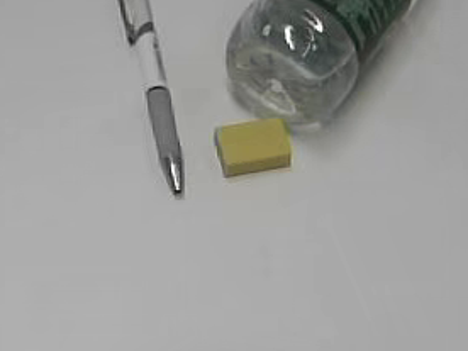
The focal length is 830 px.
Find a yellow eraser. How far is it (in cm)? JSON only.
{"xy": [250, 146], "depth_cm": 37.7}
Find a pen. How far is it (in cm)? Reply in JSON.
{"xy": [133, 2], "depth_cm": 41.3}
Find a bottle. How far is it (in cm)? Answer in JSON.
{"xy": [307, 36], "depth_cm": 35.8}
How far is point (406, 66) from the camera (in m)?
0.417
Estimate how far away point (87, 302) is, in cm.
35.0
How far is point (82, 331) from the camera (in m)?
0.345
